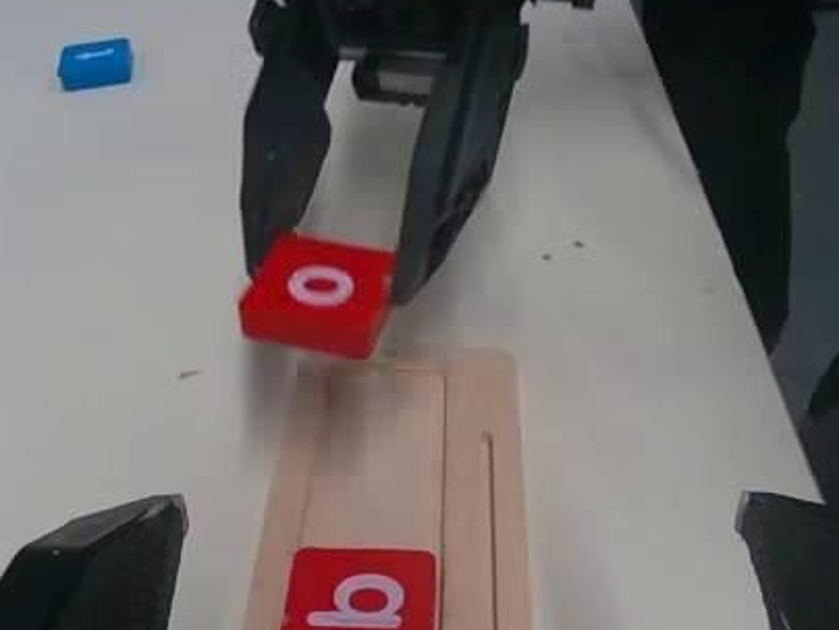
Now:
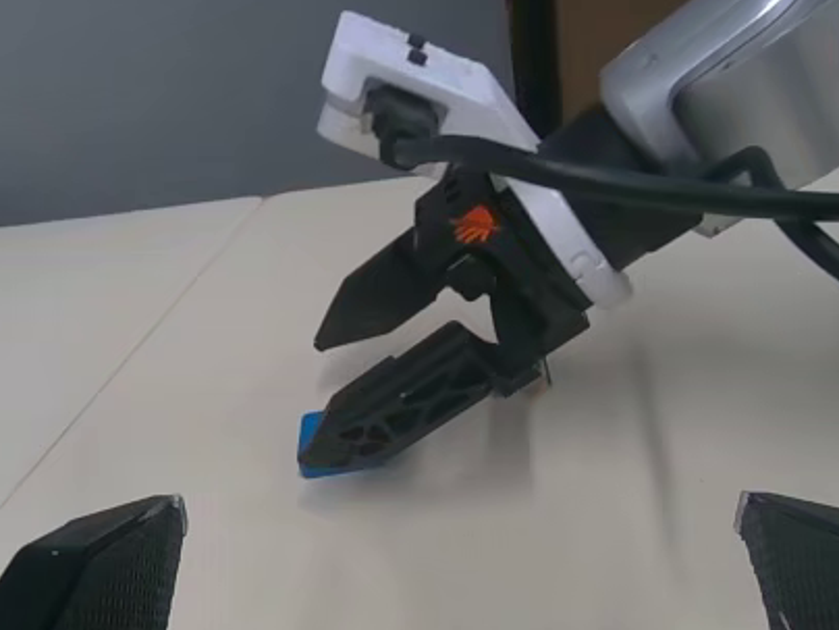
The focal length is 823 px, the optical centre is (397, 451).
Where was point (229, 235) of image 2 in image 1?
out of view
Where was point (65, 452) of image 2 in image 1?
out of view
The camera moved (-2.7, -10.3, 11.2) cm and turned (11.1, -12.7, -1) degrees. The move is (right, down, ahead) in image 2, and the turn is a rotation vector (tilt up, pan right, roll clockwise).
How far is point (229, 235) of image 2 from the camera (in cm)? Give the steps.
Same point in image 1: out of view, so can't triangulate
Depth by eye ≈ 55.9 cm
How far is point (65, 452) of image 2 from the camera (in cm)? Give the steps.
Same point in image 1: out of view, so can't triangulate
Depth by eye ≈ 36.8 cm
